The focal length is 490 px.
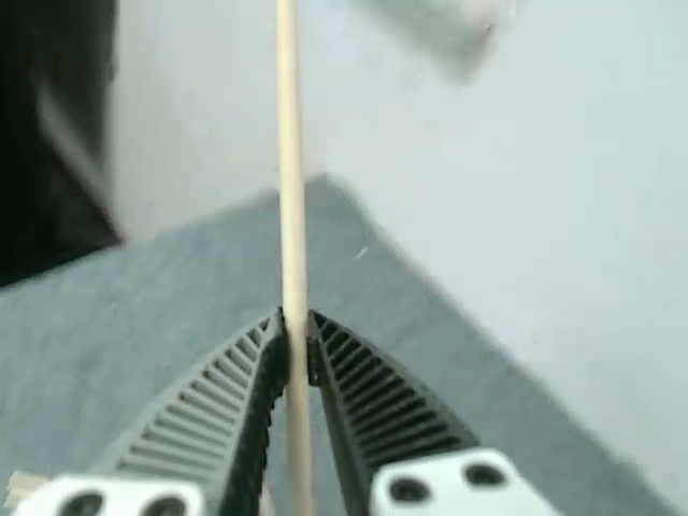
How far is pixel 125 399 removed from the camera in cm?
44.2

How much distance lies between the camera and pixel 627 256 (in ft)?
1.32

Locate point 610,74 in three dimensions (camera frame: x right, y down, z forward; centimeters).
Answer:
(20.5, -13.3, 36.4)

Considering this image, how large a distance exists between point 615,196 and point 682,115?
0.244 feet

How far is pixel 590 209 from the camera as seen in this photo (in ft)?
1.35

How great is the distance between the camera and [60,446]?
40.7 centimetres

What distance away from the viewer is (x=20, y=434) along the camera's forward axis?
40.6cm

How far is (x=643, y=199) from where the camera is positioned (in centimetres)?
37.7

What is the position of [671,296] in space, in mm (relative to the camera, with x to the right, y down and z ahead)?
(266, 33, 386)

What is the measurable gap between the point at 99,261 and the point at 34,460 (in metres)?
0.21

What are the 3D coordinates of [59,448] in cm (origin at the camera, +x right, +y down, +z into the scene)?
(-22.6, 16.1, 40.5)

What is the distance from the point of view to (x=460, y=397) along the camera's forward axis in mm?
497

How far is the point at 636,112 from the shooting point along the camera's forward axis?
14.16 inches

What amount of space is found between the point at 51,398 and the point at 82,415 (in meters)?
0.03

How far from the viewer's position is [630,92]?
358mm
